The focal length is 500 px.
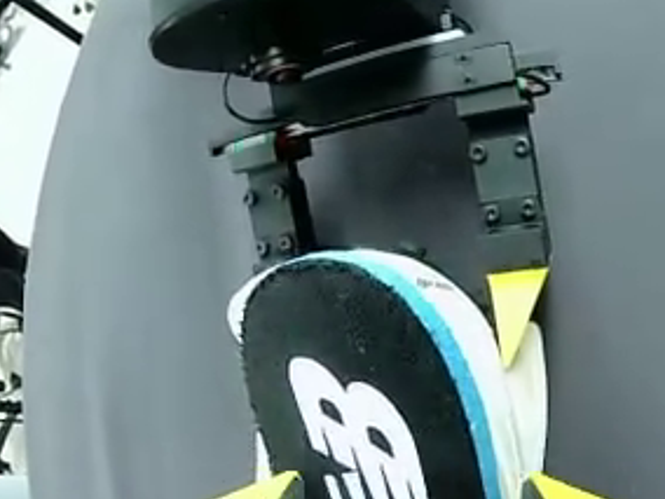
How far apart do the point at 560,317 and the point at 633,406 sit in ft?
0.159

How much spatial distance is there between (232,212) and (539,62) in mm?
196

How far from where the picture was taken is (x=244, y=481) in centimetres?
23.3

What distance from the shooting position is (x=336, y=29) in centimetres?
12.6

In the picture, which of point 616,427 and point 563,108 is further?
point 563,108

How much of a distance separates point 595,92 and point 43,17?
168.8cm

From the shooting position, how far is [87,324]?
331 mm

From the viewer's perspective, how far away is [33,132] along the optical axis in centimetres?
230.7

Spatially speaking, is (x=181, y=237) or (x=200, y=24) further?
(x=181, y=237)

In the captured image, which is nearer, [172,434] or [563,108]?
[563,108]

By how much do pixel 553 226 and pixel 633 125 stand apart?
6.4cm

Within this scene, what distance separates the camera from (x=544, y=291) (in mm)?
191

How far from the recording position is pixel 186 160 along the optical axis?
12.73 inches

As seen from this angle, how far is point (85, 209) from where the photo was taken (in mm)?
375

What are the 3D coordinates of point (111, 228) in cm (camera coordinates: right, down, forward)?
(-16.8, -1.9, 34.6)

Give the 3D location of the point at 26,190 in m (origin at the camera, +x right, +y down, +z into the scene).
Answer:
(-1.545, -0.324, 2.119)

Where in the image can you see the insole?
[375, 427]

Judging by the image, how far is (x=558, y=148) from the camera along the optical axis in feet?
0.676
